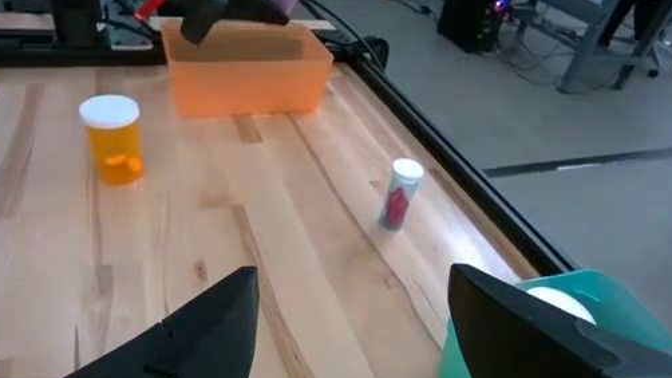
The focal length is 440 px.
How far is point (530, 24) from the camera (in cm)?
326.0
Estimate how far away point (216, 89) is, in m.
0.476
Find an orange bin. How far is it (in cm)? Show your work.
Position in the image: (255, 70)
Edges: (169, 69), (329, 69)
Span in pixels = 329 - 169 = 160 px
Physical span: about 17.6 cm
Depth = focal length * physical span / span in pixels = 440 * 17.6 / 160 = 48.4 cm
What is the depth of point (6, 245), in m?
0.315
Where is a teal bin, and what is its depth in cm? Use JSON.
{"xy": [600, 292], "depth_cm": 28.3}
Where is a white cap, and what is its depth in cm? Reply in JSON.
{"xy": [109, 111], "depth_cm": 35.4}
